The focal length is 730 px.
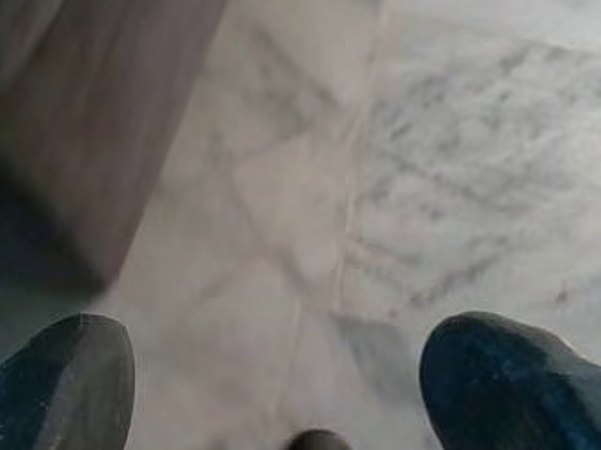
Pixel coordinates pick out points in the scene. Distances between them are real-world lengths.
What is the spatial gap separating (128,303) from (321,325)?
0.185 metres

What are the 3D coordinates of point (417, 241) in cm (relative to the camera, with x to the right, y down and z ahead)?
(11.2, 1.8, 70.8)

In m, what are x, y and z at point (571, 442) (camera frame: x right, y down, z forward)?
(0.025, 0.020, 0.067)

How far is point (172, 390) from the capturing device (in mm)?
652

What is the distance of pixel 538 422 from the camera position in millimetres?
73

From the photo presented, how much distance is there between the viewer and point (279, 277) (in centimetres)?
68.9

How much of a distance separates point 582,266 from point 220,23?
0.434m

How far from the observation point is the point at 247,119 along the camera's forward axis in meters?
0.734

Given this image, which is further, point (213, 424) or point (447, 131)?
point (447, 131)

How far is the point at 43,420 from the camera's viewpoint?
0.218 feet

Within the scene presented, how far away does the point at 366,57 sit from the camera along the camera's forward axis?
76.2cm

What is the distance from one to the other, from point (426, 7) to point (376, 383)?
1.285 feet

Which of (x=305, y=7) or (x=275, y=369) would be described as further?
(x=305, y=7)

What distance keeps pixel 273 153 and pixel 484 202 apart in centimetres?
21.2

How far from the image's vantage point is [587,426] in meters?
0.068

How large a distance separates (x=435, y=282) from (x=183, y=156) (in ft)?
0.899

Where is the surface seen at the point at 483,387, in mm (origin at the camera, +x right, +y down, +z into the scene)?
(22, 20, 88)

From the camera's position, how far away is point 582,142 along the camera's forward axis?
2.455ft

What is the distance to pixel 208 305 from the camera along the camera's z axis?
0.677 metres

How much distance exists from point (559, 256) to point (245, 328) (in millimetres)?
310
